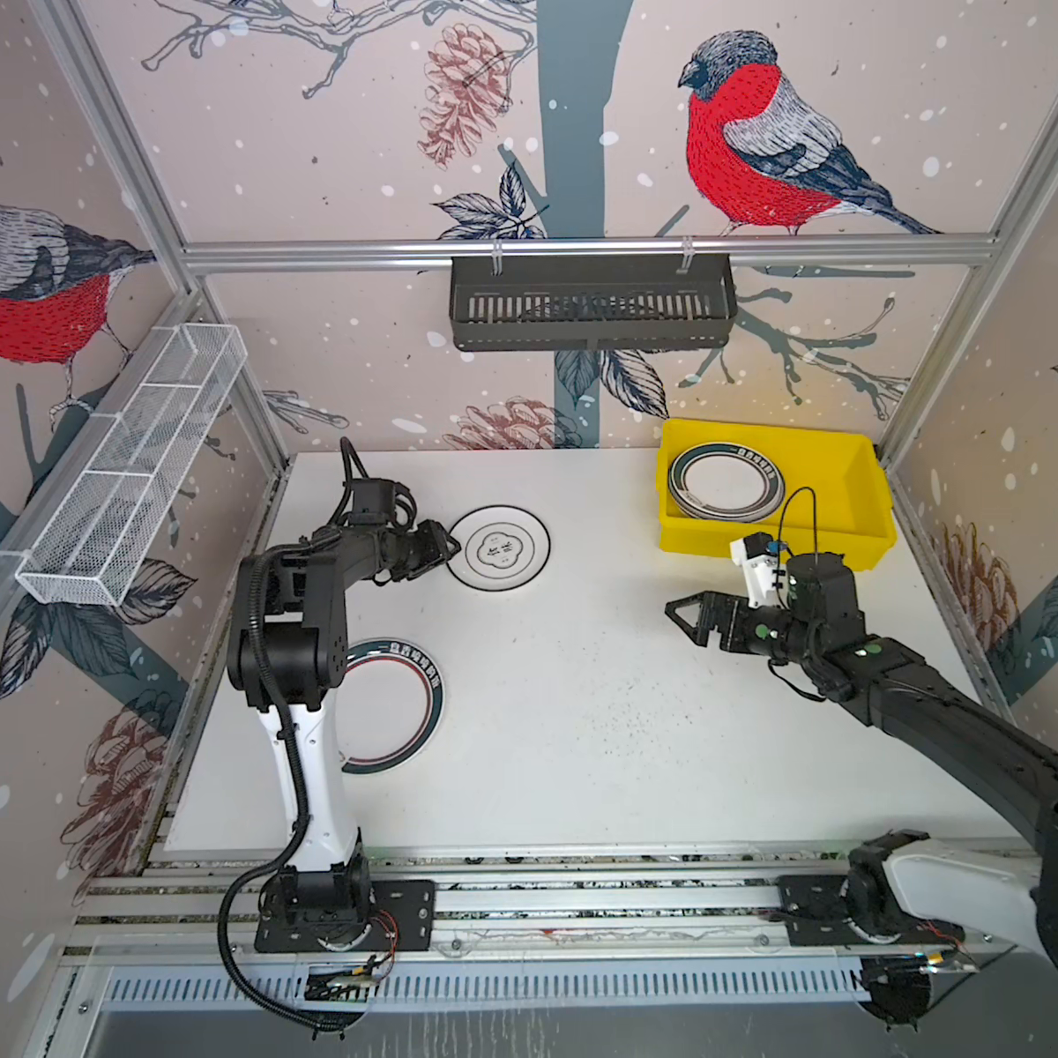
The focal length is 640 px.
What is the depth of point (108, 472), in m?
0.770
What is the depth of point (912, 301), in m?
1.052
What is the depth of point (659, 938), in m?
0.731
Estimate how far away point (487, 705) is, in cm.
91.4
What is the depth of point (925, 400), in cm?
116.2
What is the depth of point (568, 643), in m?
0.985
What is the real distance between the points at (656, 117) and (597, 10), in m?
0.144
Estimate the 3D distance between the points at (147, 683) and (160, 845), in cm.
21.2
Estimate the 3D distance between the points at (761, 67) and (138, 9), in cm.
75.8
